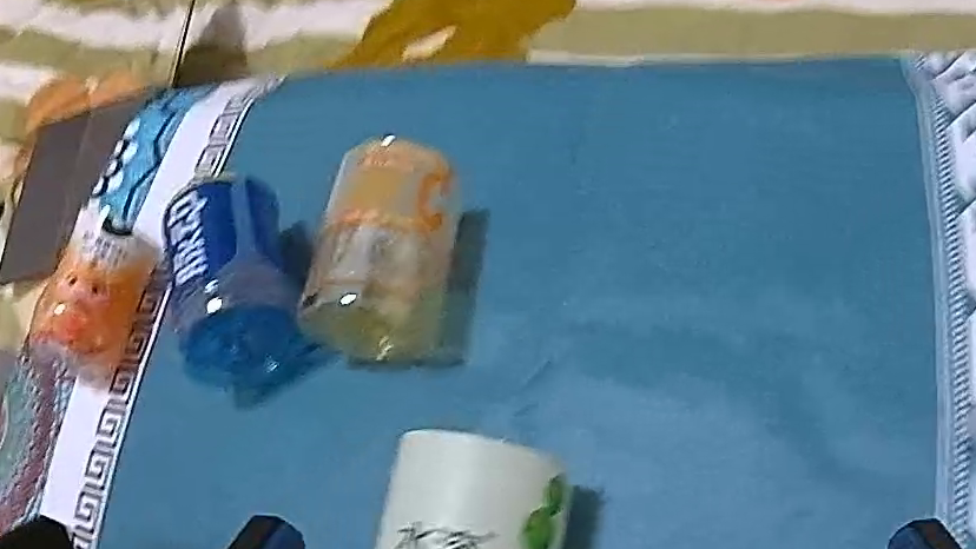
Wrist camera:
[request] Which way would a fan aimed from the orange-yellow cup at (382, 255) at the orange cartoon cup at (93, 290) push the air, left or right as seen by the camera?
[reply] left
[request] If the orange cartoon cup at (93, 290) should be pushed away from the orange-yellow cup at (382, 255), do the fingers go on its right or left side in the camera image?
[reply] right
